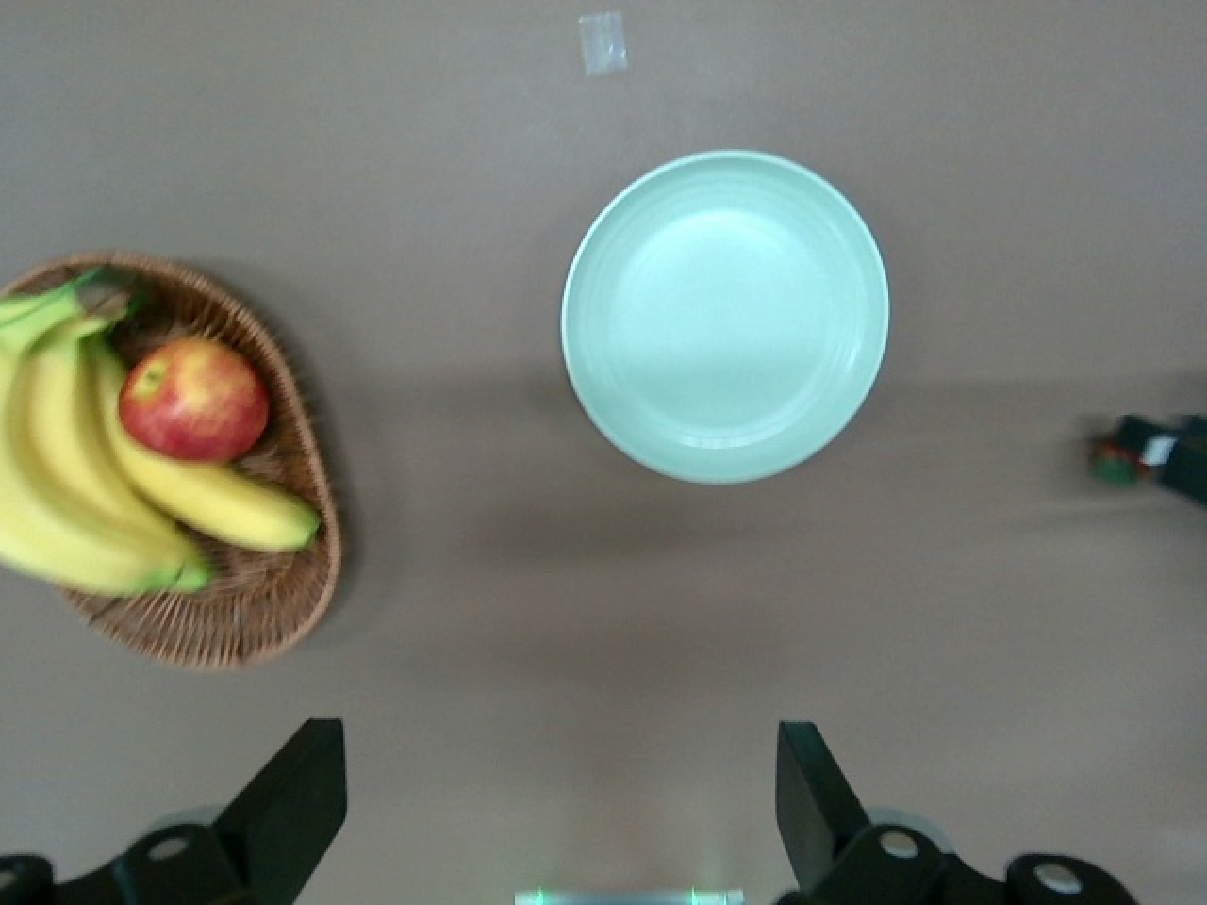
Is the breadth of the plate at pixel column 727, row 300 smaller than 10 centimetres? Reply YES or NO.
NO
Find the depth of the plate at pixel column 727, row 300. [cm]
45.6 centimetres
